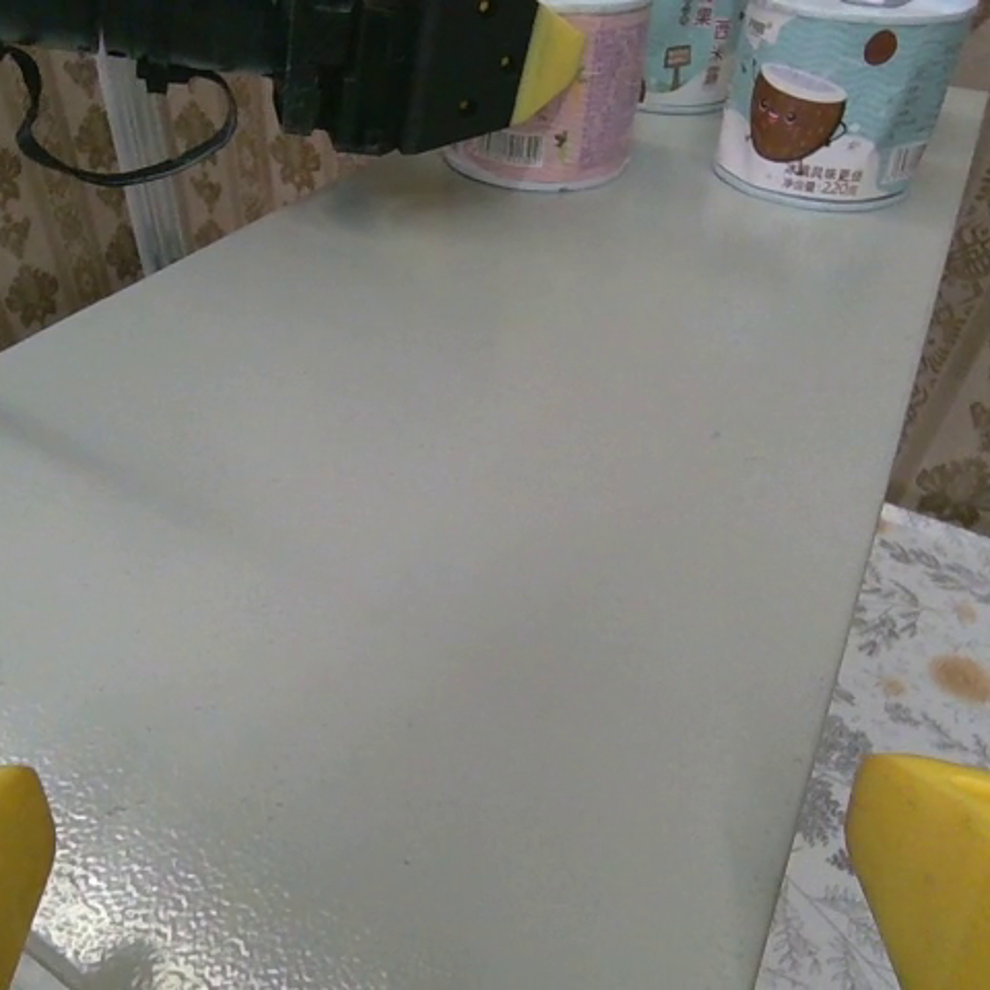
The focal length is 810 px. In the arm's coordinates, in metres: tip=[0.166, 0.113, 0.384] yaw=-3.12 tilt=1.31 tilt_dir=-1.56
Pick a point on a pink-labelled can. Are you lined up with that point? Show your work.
Pink-labelled can: pixel (574, 145)
Spot straight below the gripper: (448, 889)
Gap right in the picture: about 0.050 m
Gap up in the picture: about 0.254 m
Picture right, in the arm's axes = (cos(yaw), sin(yaw)) = (cos(-3.12), sin(-3.12)) = (-1.000, -0.022)
Picture up, in the arm's axes = (-sin(yaw), cos(yaw)) = (0.022, -1.000)
Move = gap right * picture right + gap up * picture up = 0.050 * (-1.000, -0.022) + 0.254 * (0.022, -1.000) = (-0.044, -0.255) m
Goal = tip + move = (0.166, 0.113) + (-0.044, -0.255) = (0.122, -0.142) m
Length of the move = sqrt((-0.044)^2 + (-0.255)^2) = 0.259 m
Lined up (within 0.02 m)? 0.259 >= 0.02, so no
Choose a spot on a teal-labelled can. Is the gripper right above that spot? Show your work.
Teal-labelled can: pixel (840, 81)
Spot straight below the gripper: (448, 889)
Gap right in the picture: about 0.136 m
Gap up in the picture: about 0.245 m
Picture right, in the arm's axes = (cos(yaw), sin(yaw)) = (cos(-3.12), sin(-3.12)) = (-1.000, -0.022)
Picture up, in the arm's axes = (-sin(yaw), cos(yaw)) = (0.022, -1.000)
Move = gap right * picture right + gap up * picture up = 0.136 * (-1.000, -0.022) + 0.245 * (0.022, -1.000) = (-0.131, -0.248) m
Goal = tip + move = (0.166, 0.113) + (-0.131, -0.248) = (0.035, -0.135) m
Length of the move = sqrt((-0.131)^2 + (-0.248)^2) = 0.280 m
Lined up (within 0.02 m)? 0.280 >= 0.02, so no
